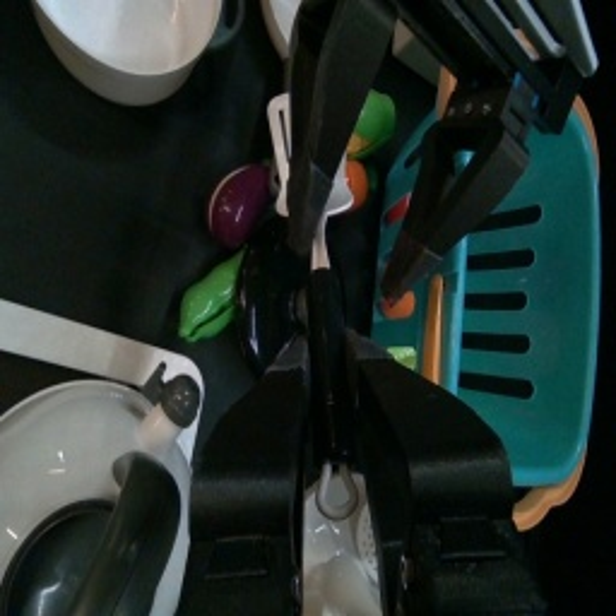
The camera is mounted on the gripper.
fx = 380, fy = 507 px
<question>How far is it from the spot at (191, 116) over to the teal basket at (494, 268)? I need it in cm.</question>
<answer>roughly 32 centimetres</answer>
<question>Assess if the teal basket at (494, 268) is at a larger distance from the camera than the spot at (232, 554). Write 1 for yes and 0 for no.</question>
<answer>1</answer>
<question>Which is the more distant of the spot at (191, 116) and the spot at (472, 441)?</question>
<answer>the spot at (191, 116)</answer>
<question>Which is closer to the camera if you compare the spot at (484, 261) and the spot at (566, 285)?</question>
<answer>the spot at (566, 285)</answer>
